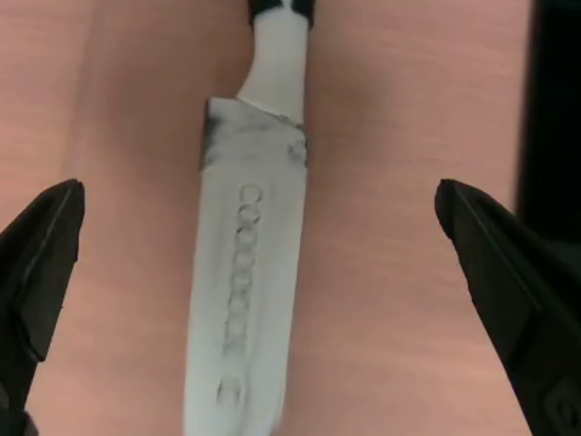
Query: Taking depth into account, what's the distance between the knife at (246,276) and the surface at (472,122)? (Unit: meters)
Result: 0.142 m
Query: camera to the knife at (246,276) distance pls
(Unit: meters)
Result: 0.210 m
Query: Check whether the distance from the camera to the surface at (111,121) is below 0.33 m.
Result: Yes
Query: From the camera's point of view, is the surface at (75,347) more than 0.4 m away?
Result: No
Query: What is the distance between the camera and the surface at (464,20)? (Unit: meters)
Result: 0.260 m
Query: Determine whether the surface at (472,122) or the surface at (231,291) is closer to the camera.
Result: The surface at (231,291)
